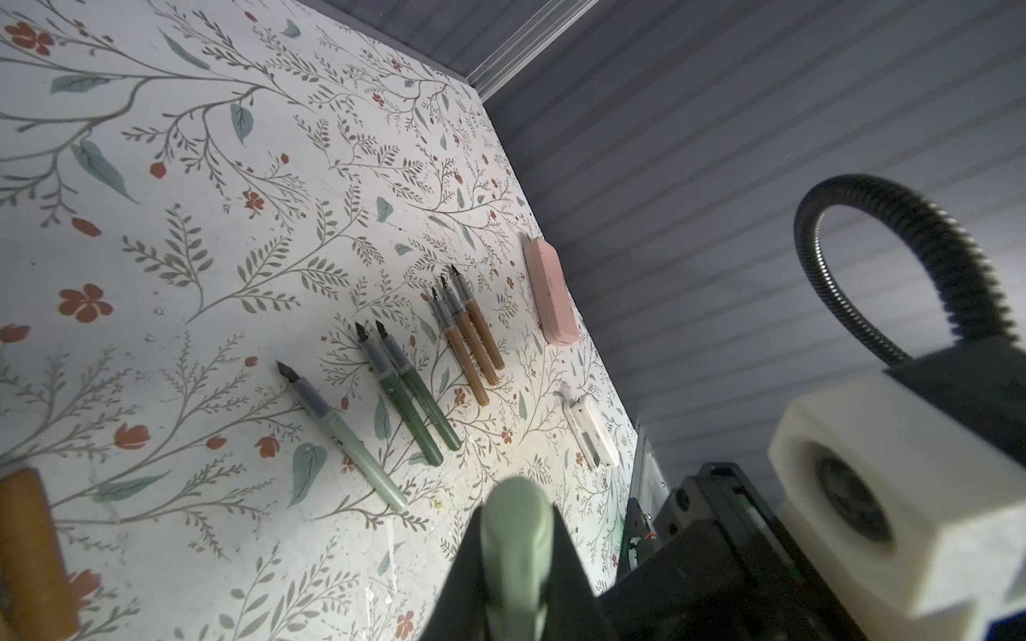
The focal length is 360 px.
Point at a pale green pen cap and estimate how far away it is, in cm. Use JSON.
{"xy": [518, 519], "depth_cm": 7.1}
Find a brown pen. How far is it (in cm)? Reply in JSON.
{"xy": [443, 314], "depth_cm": 35.4}
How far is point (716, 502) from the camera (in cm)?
12.6
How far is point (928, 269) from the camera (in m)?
0.071
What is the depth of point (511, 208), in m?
0.601
